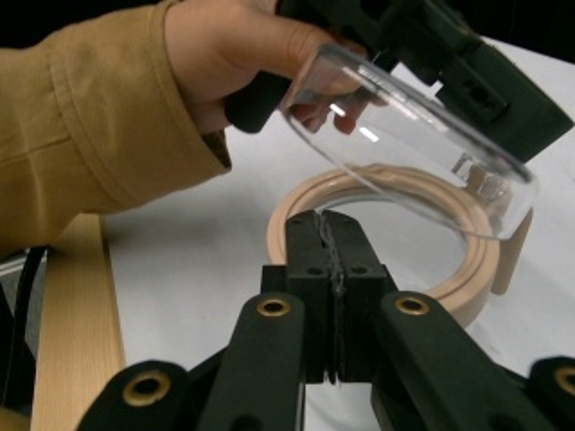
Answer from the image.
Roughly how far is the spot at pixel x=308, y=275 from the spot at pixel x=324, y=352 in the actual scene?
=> 0.6 inches
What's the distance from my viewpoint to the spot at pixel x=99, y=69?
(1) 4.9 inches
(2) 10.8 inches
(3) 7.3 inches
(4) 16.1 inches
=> (3)
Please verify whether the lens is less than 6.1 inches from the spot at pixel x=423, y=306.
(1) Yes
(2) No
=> (1)
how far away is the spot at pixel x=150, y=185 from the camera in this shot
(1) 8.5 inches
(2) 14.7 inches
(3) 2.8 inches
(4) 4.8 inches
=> (1)
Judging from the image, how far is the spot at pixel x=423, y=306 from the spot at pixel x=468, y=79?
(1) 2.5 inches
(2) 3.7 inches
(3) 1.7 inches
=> (2)
